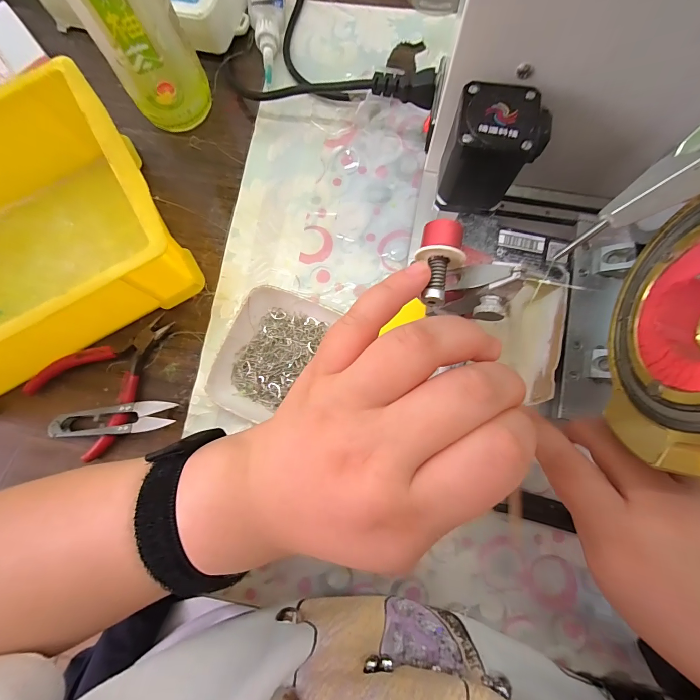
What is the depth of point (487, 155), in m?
0.189
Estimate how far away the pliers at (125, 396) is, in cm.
27.4
